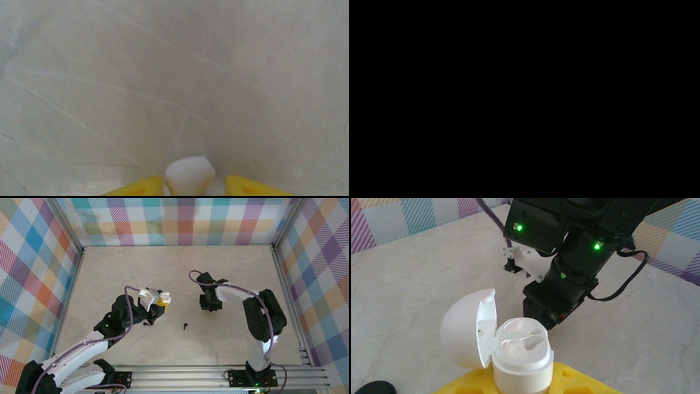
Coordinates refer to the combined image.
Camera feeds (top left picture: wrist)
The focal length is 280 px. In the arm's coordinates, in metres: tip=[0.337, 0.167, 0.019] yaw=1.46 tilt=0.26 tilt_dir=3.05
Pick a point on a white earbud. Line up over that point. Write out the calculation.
White earbud: pixel (191, 191)
Going straight down, the gripper lands at: (193, 187)
Offset right in the image ~ -0.001 m
Offset up in the image ~ -0.001 m
Image right, in the arm's axes = (cos(yaw), sin(yaw)) = (cos(1.46), sin(1.46)) = (0.111, 0.994)
Image up, in the arm's axes = (-sin(yaw), cos(yaw)) = (-0.994, 0.111)
Move = offset right * image right + offset up * image up = -0.001 * (0.111, 0.994) + (-0.001) * (-0.994, 0.111) = (0.001, -0.001) m
Target = tip + move = (0.337, 0.167) + (0.001, -0.001) = (0.338, 0.166) m
Distance to move = sqrt(0.001**2 + (-0.001)**2) = 0.001 m
Lined up already (within 0.02 m)? 0.001 < 0.02, so yes
